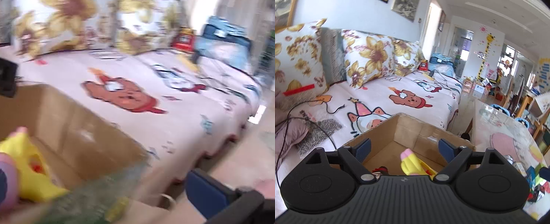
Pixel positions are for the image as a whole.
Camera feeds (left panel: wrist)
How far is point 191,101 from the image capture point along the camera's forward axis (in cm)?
105.5

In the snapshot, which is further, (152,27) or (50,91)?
(152,27)

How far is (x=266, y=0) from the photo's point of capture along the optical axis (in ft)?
12.812

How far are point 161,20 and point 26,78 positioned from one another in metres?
0.873

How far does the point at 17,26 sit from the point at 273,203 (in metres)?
0.936

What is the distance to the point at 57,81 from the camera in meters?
0.814

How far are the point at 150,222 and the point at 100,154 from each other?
11.2 centimetres

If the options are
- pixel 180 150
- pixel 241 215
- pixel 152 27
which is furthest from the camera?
pixel 152 27

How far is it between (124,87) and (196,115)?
0.269 meters

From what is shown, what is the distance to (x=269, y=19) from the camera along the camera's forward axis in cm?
427.7

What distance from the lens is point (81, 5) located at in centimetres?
94.8

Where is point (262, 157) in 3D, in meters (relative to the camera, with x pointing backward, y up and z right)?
(-0.610, -0.106, 0.301)

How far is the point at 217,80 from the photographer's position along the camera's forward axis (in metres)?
1.514

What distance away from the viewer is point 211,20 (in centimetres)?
196.7

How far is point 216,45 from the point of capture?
1820mm

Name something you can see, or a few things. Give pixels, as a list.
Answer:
- purple capsule [12,185]

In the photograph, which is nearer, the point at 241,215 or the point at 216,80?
the point at 241,215

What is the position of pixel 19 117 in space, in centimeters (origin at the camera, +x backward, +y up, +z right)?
(-38.6, -0.9, -17.5)
